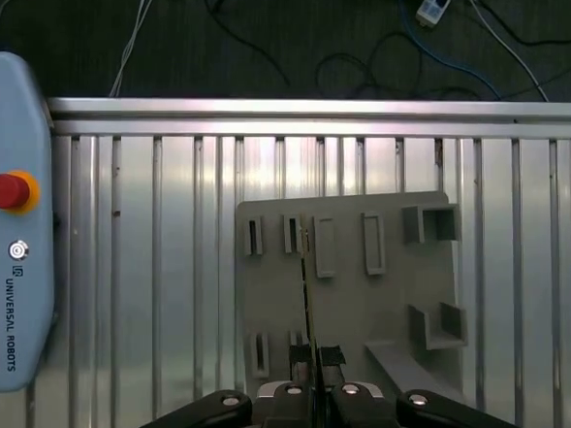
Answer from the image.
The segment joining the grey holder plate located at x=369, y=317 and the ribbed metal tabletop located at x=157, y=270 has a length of 211 mm.
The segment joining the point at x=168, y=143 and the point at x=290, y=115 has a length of 123 mm.
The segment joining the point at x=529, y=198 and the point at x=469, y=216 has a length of 66 mm.
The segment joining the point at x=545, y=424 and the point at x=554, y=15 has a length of 1418 mm.
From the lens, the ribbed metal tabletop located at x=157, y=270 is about 377 mm away.
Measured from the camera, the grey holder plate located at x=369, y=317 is 367 mm away.
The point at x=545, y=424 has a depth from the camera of 373 mm.
